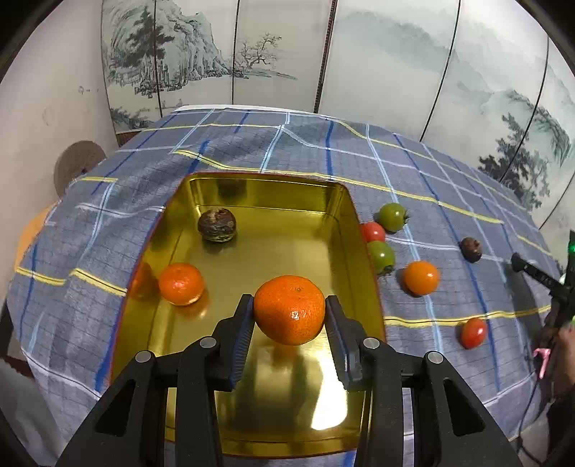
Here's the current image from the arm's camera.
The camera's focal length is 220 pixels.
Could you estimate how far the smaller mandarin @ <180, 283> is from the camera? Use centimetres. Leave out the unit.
15

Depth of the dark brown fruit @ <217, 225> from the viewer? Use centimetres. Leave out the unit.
20

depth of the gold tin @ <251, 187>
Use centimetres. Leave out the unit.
23

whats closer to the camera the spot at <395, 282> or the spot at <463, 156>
spot at <395, 282>

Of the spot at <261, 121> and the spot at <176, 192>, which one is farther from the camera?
spot at <261, 121>

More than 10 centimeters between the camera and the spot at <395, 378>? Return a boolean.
false

